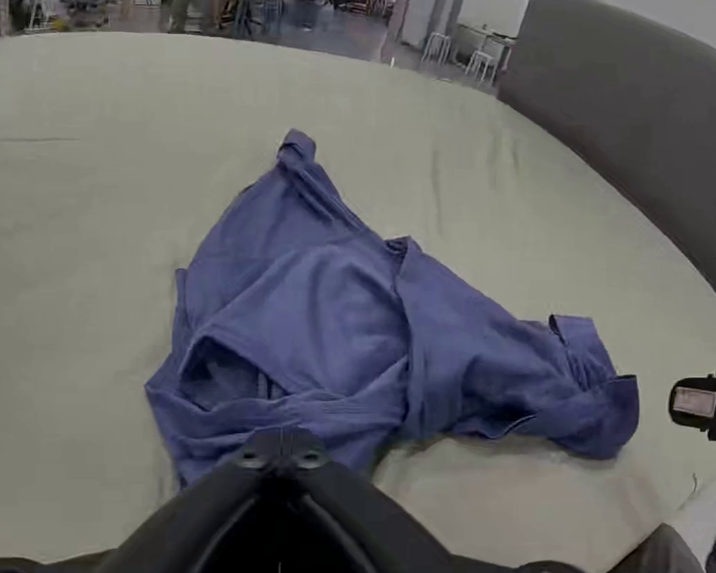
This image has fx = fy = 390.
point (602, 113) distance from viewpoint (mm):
999
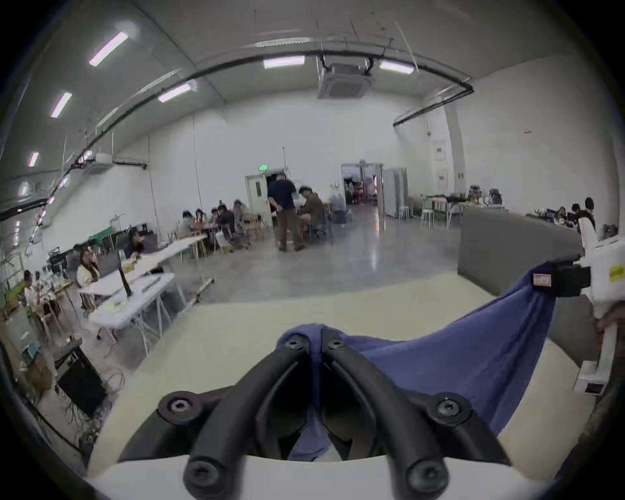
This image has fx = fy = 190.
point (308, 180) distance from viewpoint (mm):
6413
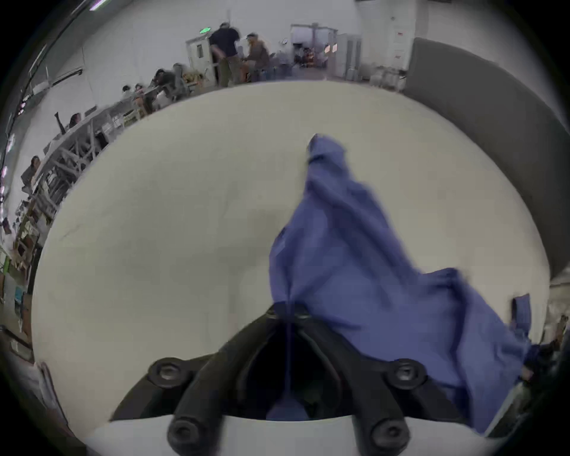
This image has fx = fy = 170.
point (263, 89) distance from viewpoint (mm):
565
